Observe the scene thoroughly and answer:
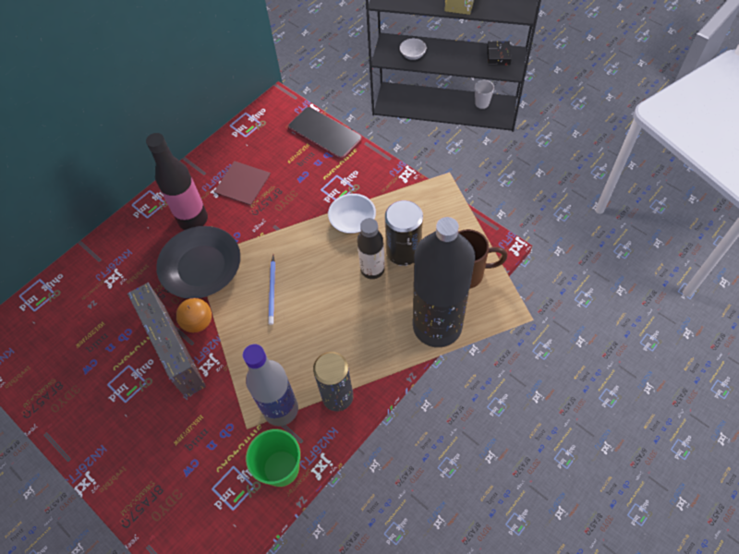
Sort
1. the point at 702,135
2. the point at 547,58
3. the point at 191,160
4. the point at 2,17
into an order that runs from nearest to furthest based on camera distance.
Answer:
1. the point at 2,17
2. the point at 191,160
3. the point at 702,135
4. the point at 547,58

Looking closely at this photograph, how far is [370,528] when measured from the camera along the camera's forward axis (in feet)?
5.770

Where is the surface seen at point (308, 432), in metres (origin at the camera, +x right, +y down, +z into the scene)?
(-0.100, 0.255, 1.098)

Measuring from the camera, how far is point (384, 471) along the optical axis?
183.0cm

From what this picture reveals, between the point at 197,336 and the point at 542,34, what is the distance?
6.707 ft

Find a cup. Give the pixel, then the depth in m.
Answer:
(273, 458), 1.076 m

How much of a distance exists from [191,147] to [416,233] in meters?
0.547

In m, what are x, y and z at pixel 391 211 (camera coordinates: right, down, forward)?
(0.037, -0.112, 1.158)

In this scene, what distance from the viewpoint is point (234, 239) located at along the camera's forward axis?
126.6 centimetres

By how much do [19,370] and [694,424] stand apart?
65.88 inches

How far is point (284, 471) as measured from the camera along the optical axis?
3.493 feet

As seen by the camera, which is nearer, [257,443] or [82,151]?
[257,443]

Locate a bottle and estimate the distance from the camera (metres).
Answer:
[270, 387], 0.974 metres

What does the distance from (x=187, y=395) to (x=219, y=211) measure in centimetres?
38.1

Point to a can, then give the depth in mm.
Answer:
(403, 231), 1141 mm

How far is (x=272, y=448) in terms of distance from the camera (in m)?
1.066

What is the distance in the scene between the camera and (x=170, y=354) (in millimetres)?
1078

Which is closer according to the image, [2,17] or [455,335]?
[2,17]

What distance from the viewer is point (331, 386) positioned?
1.006 meters

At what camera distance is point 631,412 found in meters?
1.880
